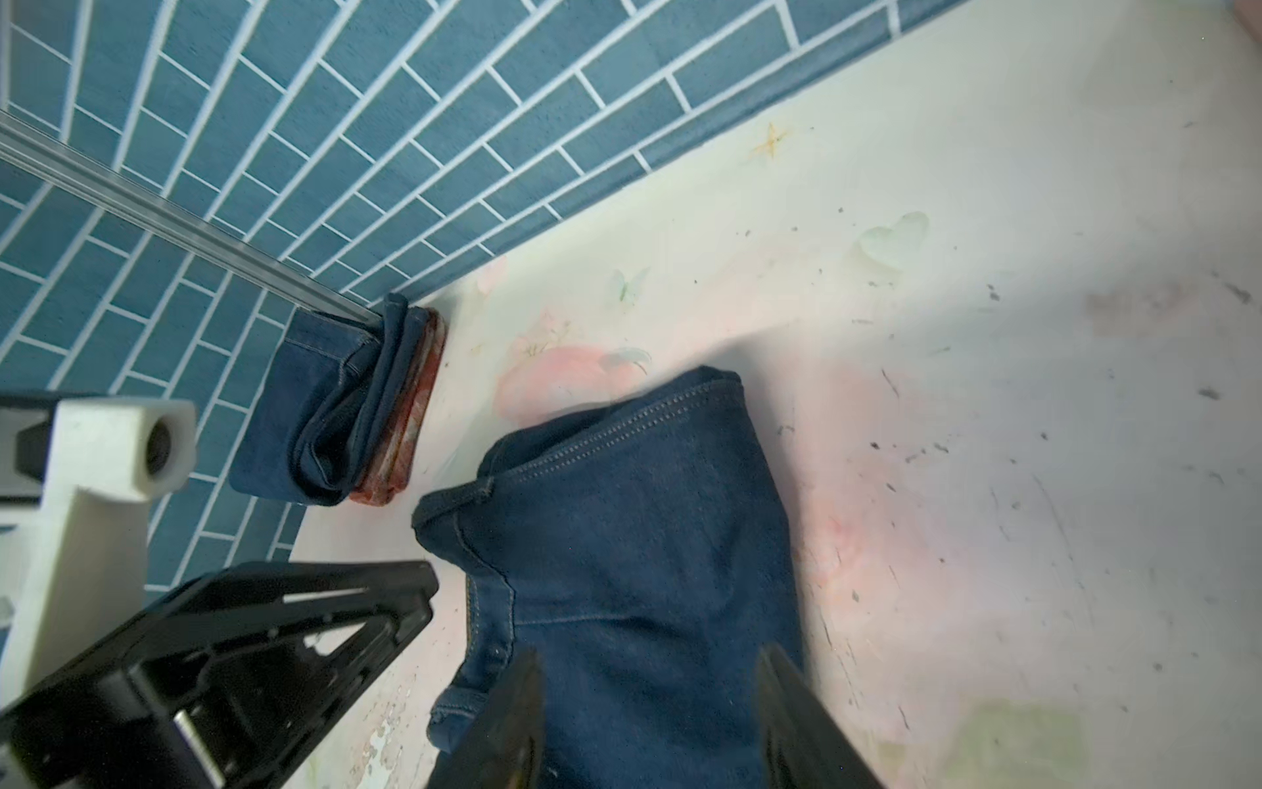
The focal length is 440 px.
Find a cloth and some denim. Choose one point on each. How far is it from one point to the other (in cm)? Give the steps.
Cloth: at (388, 475), depth ≈ 46.2 cm
Denim: at (615, 530), depth ≈ 23.7 cm
Gap in the image plane ≈ 25.1 cm
Depth gap = 46.2 - 23.7 = 22.5 cm
Distance = √(gap in the image plane² + depth gap²) = √(25.1² + 22.5²) = 33.7 cm
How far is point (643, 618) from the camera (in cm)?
22.7
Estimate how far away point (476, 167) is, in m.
0.463
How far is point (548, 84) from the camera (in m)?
0.379
